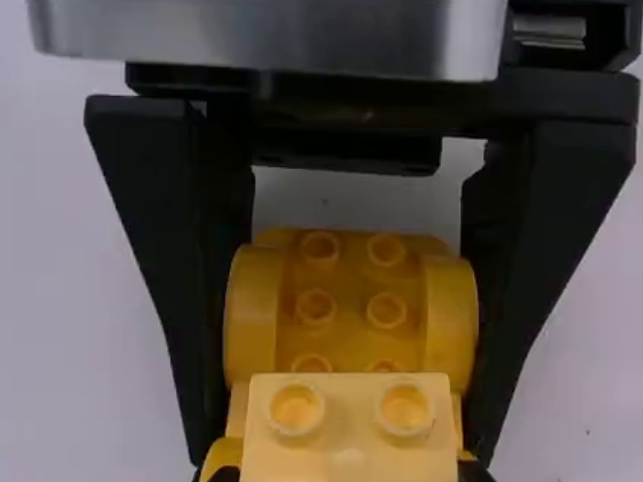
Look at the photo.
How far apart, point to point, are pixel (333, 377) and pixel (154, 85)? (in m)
0.059 meters

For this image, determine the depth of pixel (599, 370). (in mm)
156 millimeters

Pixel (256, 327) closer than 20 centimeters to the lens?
Yes

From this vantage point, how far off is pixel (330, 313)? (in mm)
122 millimeters

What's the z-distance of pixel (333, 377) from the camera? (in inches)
3.8 inches

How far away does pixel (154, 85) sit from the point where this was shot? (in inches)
4.2 inches

